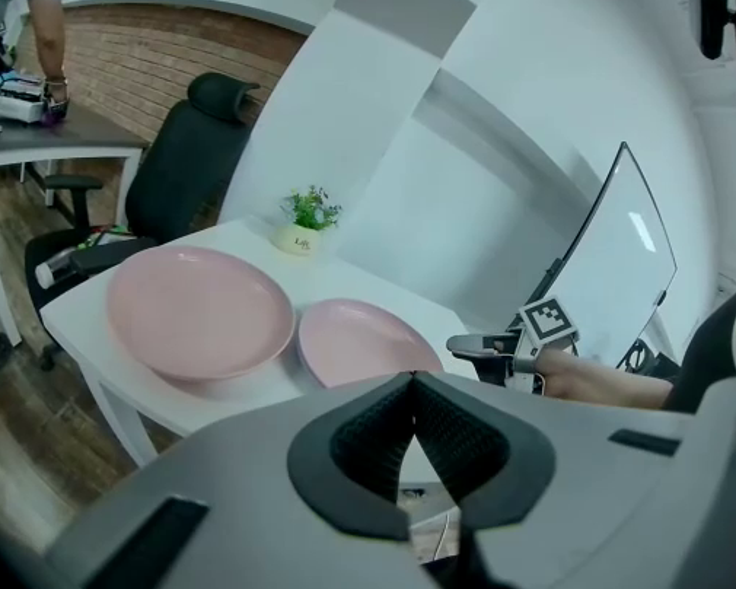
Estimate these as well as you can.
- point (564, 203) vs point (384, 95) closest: Point (384, 95).
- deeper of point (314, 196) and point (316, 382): Point (314, 196).
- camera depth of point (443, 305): 1.023 meters.
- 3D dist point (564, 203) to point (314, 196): 1.138 meters.
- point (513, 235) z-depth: 0.851 meters.
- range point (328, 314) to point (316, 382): 0.136 meters.
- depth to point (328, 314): 0.402 meters.
